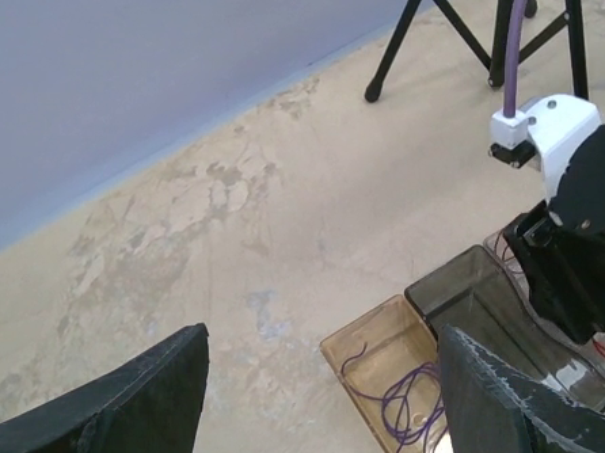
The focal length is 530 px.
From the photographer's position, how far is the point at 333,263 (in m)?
0.53

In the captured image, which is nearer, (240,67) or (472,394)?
(472,394)

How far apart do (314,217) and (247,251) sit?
0.08 m

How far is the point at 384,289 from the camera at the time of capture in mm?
505

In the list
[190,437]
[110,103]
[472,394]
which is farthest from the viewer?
[110,103]

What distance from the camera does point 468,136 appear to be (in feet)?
1.94

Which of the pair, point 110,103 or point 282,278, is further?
point 110,103

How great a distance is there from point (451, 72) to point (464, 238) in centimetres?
24.5

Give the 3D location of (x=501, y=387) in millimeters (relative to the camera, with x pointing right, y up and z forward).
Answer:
(36, -29, 92)

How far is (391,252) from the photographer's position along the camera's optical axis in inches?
20.70

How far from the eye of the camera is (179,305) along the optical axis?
1.781 feet

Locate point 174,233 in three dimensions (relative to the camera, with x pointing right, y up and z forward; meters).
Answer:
(-0.140, -0.009, 0.597)

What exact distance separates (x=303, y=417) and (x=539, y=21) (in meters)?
0.58

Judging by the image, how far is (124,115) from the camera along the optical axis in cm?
64.6

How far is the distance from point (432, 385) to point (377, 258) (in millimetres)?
139

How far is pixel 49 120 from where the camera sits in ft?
1.99

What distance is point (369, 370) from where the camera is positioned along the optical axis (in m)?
0.46

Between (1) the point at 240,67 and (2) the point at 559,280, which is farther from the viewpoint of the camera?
(1) the point at 240,67

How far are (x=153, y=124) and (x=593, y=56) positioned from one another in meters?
0.54

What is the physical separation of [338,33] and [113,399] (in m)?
0.69

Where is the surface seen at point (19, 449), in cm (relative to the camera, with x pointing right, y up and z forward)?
(-3.6, -2.8, 6.9)

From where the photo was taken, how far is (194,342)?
0.436 ft

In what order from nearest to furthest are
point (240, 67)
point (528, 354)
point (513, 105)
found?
point (513, 105)
point (528, 354)
point (240, 67)
